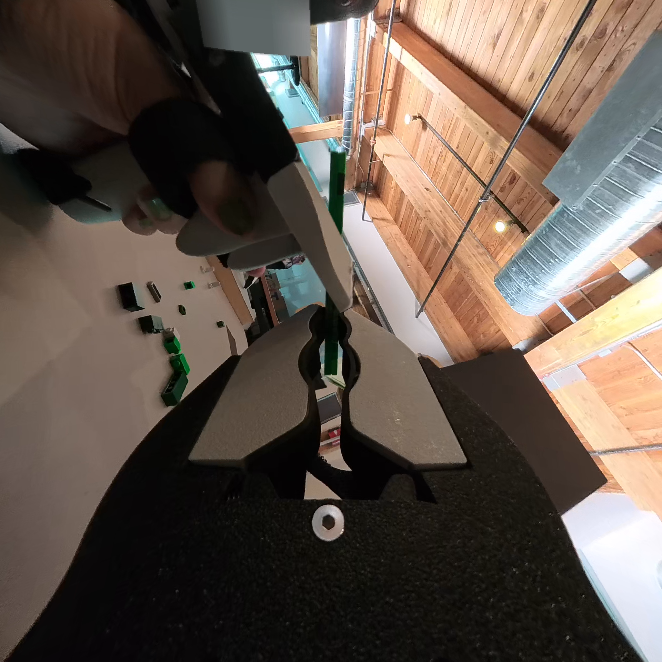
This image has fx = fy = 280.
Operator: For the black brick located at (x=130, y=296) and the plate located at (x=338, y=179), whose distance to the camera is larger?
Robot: The black brick, it's more distant.
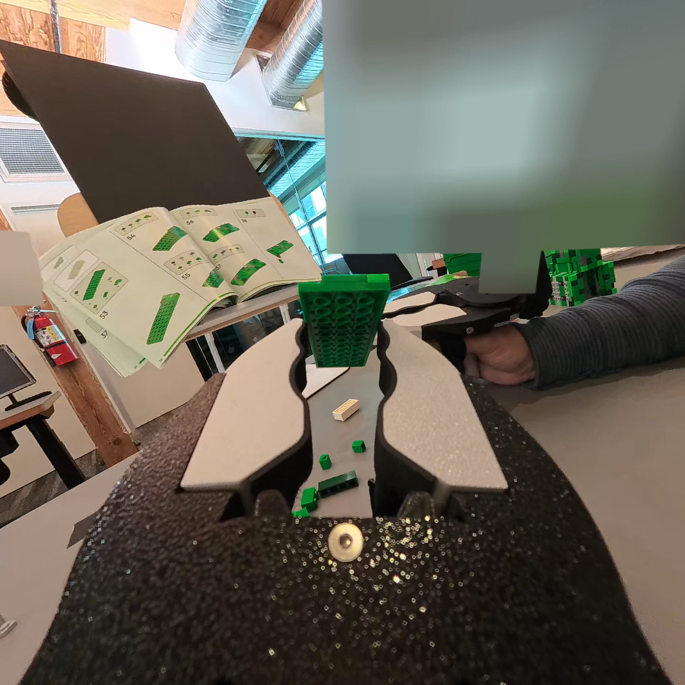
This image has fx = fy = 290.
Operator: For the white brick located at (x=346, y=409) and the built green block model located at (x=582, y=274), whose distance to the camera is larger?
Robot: The built green block model, it's more distant.
